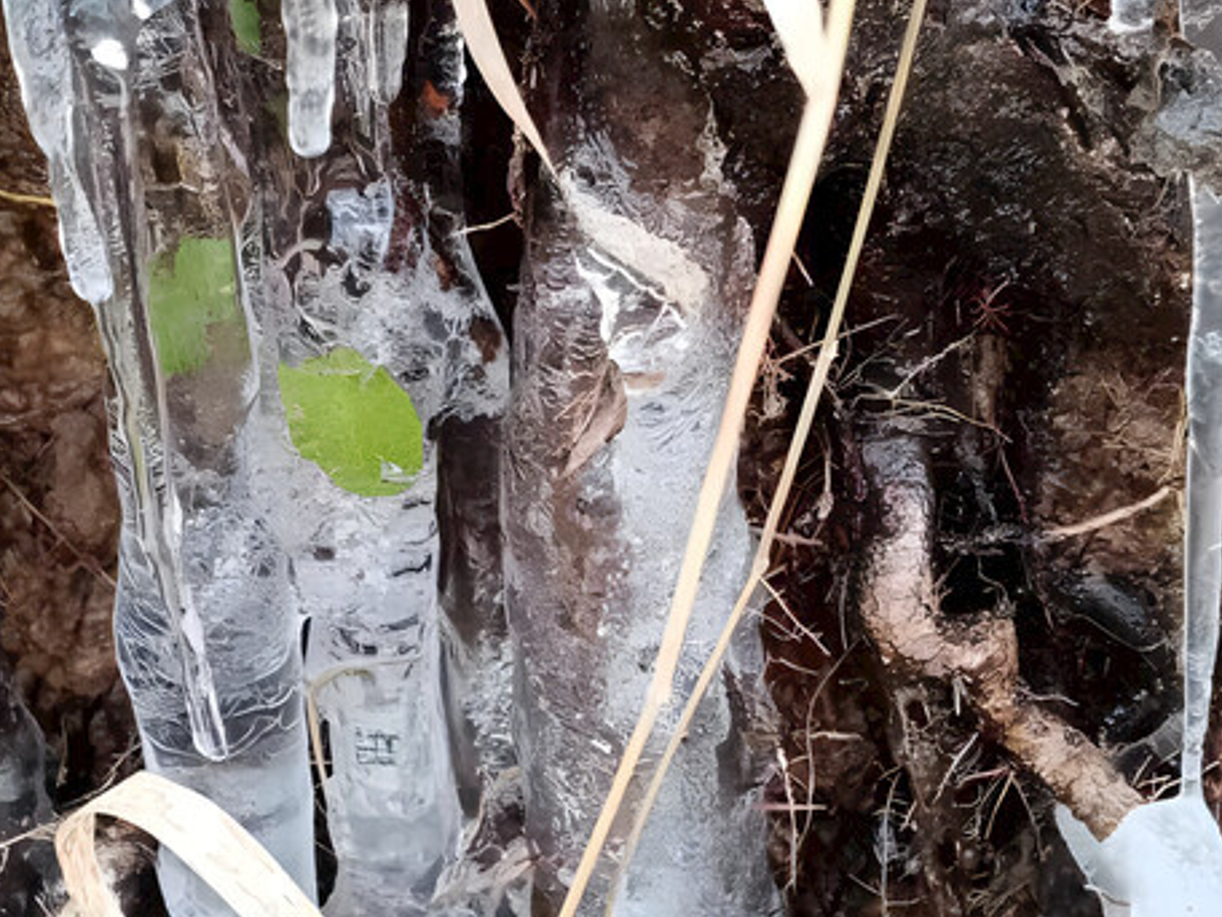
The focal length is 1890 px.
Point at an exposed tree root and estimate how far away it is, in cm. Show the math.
Pixel: (968, 642)
Edges: (864, 451), (1105, 837)
Size in pixels = √((1105 - 864)² + (837 - 451)²) = 455 px
Real size ≈ 8.8 cm
Distance from the camera = focal length × real size / size in pixels = 1890 × 8.8 / 455 = 36.6 cm
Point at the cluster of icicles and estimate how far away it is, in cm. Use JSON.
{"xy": [397, 548], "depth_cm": 36.3}
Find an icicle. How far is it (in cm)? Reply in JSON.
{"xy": [1212, 127], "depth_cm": 31.4}
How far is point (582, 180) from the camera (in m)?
0.329
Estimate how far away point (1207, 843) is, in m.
0.354
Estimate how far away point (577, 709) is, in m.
0.361
